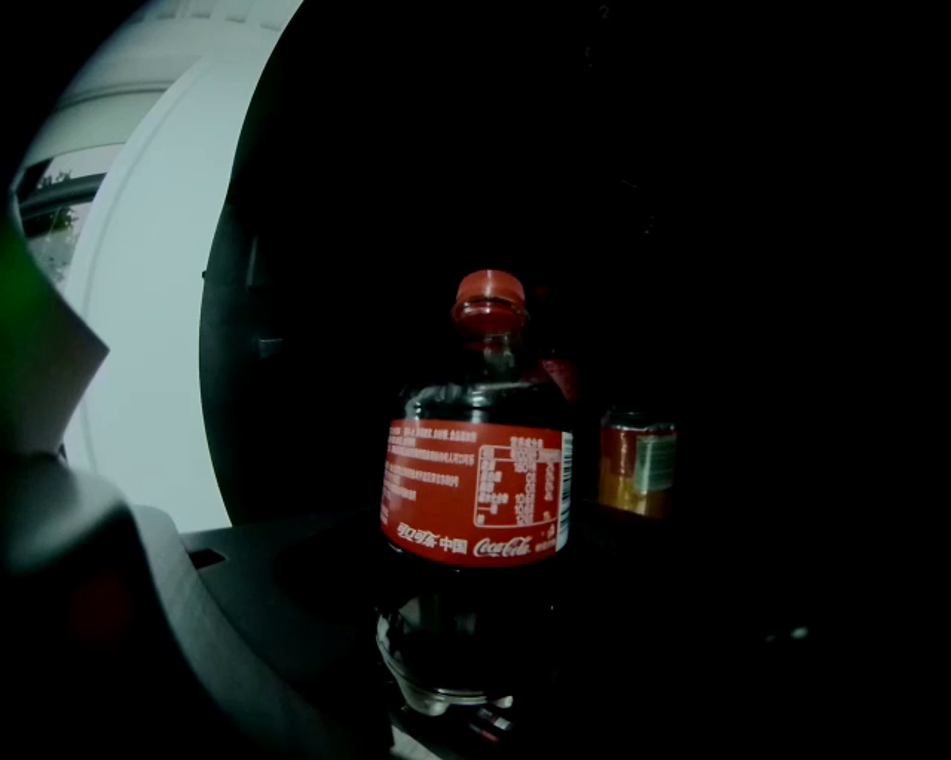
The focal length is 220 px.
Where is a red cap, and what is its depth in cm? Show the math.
Position in the image: (486, 284)
Endpoints: (459, 285), (523, 289)
Size in pixels = √((523 − 459)² + (289 − 285)²) = 64 px
True size ≈ 2.9 cm
Depth = focal length × true size ÷ size in pixels = 220 × 2.9 ÷ 64 = 10.0 cm
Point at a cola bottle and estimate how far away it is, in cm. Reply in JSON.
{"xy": [477, 478], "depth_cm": 6.2}
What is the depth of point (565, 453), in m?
0.077
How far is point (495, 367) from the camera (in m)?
0.080
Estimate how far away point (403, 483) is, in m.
0.069
